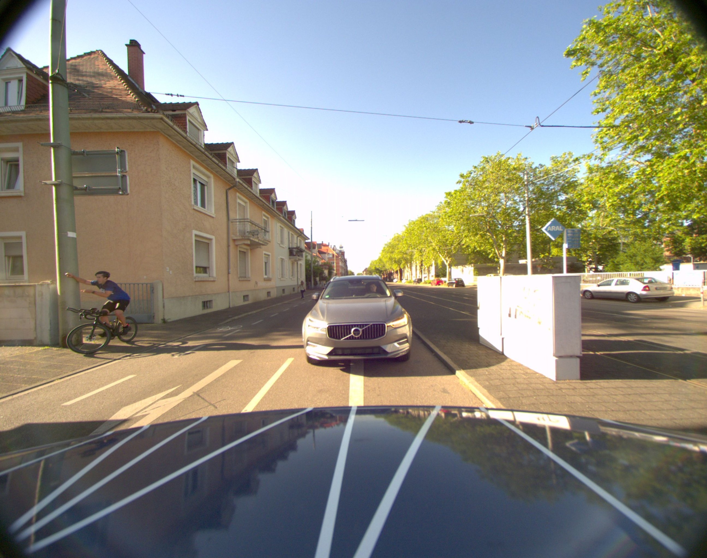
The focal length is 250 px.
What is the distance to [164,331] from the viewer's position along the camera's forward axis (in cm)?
849

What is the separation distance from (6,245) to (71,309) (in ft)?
25.2

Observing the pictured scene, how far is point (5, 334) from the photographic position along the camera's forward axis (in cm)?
583

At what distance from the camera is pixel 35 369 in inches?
194

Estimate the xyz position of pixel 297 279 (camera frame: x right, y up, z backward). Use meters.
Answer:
(-6.91, 0.33, -29.73)

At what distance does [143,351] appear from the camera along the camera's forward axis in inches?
251

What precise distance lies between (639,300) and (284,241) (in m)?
25.9

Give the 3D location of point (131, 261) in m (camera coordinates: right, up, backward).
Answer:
(-8.28, 0.75, -9.23)

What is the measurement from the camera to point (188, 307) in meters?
10.6

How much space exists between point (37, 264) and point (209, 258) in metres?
5.59

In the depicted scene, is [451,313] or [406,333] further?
[451,313]

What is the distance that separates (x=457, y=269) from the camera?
50.8m

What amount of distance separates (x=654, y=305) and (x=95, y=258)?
25.6 m

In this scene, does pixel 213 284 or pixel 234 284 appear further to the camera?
pixel 234 284

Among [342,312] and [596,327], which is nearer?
[342,312]

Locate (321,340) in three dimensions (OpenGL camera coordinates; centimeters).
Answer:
(-51, -90, -385)

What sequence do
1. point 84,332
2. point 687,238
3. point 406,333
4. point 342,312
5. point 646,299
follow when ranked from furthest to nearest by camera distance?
point 687,238
point 646,299
point 84,332
point 342,312
point 406,333

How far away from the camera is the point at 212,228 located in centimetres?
1256

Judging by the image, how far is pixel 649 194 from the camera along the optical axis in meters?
13.9

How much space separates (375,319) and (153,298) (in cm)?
909

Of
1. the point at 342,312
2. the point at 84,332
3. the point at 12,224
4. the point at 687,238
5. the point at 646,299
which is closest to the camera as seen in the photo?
the point at 342,312

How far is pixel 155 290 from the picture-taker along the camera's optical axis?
29.6 feet

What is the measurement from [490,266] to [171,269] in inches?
1803
